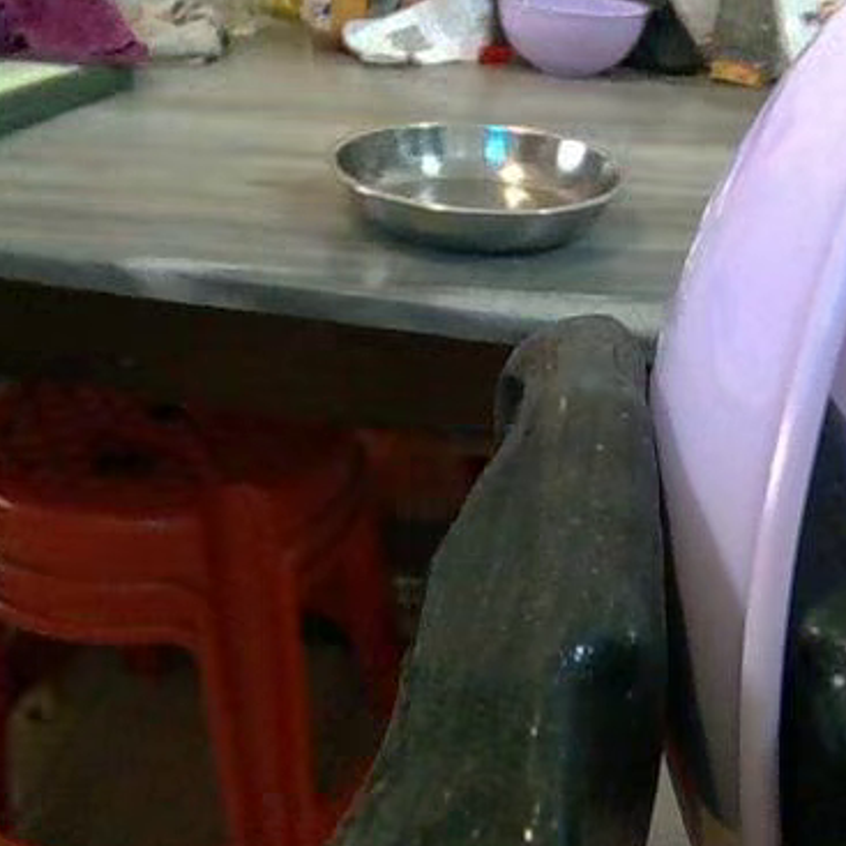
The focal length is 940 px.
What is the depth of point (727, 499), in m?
0.062
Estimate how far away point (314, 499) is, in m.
0.763
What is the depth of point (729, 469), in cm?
6.3
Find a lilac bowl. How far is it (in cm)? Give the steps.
Pixel: (570, 35)
Opposite edges: (504, 24), (634, 43)
Size in pixels = √((634 − 504)² + (43 − 24)²) = 131 px
True size ≈ 12.3 cm
Distance = focal length × true size ÷ size in pixels = 940 × 12.3 ÷ 131 = 88.3 cm
